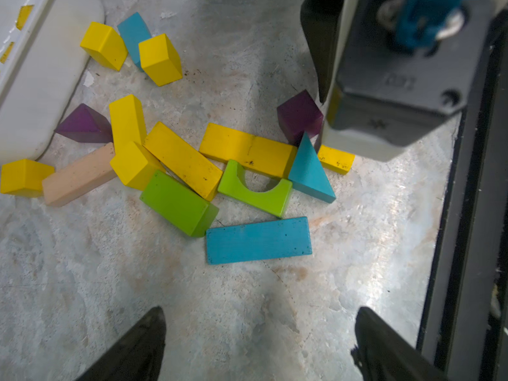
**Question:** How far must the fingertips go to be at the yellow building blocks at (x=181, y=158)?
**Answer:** 15.6 cm.

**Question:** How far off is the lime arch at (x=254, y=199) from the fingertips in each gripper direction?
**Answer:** Left: 0.4 cm, up: 0.3 cm, forward: 9.3 cm.

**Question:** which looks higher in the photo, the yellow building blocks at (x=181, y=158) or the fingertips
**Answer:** The yellow building blocks at (x=181, y=158).

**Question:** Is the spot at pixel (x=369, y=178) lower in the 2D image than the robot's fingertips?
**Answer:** No.

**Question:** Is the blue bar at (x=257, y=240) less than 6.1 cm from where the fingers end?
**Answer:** No.

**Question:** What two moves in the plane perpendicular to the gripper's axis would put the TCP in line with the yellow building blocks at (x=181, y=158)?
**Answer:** Left: 7.4 cm, up: 2.1 cm.

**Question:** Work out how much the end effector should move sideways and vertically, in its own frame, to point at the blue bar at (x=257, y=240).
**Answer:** Left: 0.2 cm, down: 3.0 cm.

